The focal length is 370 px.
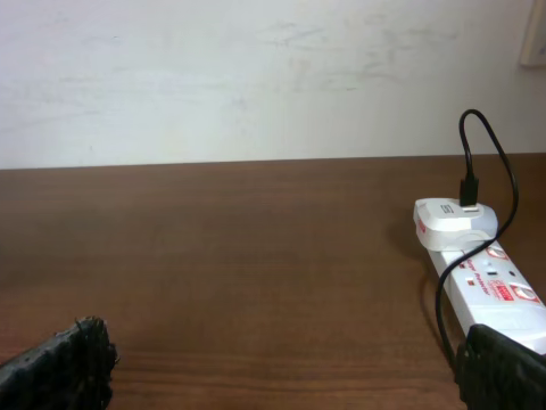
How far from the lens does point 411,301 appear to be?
1.073 feet

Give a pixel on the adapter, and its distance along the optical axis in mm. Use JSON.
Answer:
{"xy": [455, 216], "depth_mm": 334}

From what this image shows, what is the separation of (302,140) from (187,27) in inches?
9.37

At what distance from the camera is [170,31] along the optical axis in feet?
1.759

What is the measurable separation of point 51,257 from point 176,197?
171mm

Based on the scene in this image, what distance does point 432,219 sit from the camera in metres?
0.338

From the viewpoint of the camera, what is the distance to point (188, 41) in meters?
0.541

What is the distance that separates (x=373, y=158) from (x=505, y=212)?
0.220 m

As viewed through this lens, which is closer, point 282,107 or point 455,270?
point 455,270

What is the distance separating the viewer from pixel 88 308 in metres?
0.350

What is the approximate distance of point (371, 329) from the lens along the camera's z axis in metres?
0.303

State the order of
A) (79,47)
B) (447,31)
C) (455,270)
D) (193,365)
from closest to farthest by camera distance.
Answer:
(193,365), (455,270), (447,31), (79,47)

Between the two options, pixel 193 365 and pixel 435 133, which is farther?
pixel 435 133

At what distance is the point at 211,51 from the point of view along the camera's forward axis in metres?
0.546

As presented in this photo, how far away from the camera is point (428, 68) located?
0.536 m

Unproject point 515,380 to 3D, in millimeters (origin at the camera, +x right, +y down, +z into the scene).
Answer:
(48, 35, 71)

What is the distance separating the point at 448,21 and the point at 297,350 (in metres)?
0.485

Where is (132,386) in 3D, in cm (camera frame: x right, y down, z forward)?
(-10.3, 13.4, 27.5)
